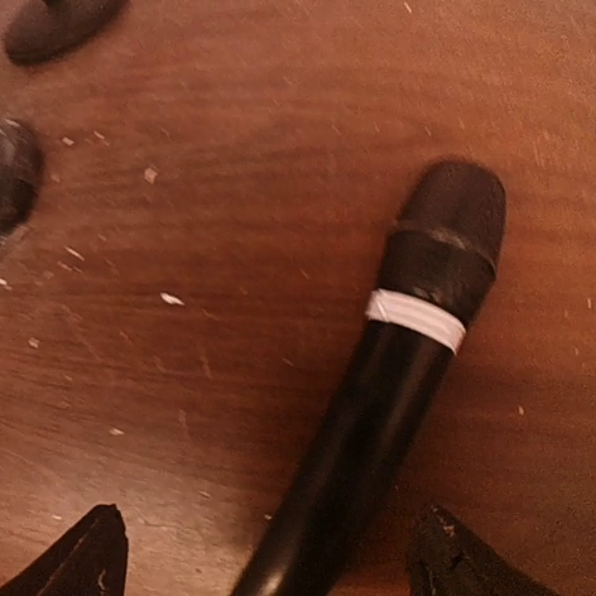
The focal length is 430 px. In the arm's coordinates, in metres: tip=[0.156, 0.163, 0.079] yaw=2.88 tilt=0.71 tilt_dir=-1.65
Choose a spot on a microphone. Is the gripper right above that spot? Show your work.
Microphone: at (442, 251)
Going straight down, the gripper lands at: (288, 495)
Offset right in the image ≈ 0.056 m
Offset up in the image ≈ 0.079 m
Image right, in the arm's axes = (cos(yaw), sin(yaw)) = (cos(2.88), sin(2.88)) = (-0.966, 0.259)
Image up, in the arm's axes = (-sin(yaw), cos(yaw)) = (-0.259, -0.966)
Move = offset right × image right + offset up × image up = 0.056 × (-0.966, 0.259) + 0.079 × (-0.259, -0.966) = (-0.075, -0.062) m
New position = tip + move = (0.156, 0.163) + (-0.075, -0.062) = (0.081, 0.101) m
Length of the move = √((-0.075)² + (-0.062)²) = 0.097 m
Lined up (within 0.02 m)? 0.097 ≥ 0.02, so no
